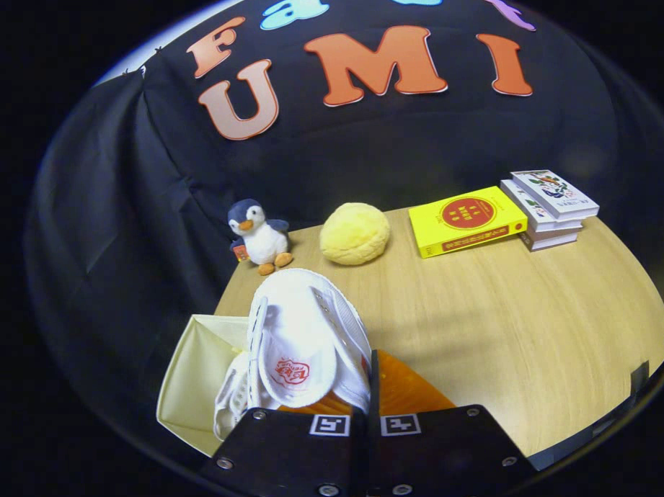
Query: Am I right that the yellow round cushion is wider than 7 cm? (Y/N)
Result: Y
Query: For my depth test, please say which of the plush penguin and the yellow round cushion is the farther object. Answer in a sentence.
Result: The plush penguin is deeper.
